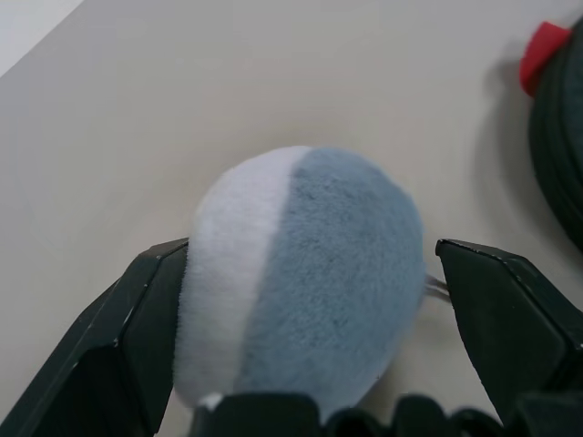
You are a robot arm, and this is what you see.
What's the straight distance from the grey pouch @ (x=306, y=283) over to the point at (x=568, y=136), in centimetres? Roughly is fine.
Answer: 10 centimetres.
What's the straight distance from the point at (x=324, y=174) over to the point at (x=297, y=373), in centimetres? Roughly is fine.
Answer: 5 centimetres.
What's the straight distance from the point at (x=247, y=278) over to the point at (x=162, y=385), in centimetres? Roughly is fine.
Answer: 3 centimetres.
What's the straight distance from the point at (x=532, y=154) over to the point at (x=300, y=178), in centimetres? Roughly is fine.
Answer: 10 centimetres.
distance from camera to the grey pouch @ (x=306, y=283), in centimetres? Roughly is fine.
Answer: 8 centimetres.
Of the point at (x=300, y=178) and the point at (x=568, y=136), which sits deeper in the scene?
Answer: The point at (x=568, y=136).
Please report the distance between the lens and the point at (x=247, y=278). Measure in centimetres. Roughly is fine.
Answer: 8 centimetres.
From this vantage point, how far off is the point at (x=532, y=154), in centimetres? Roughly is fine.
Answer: 13 centimetres.
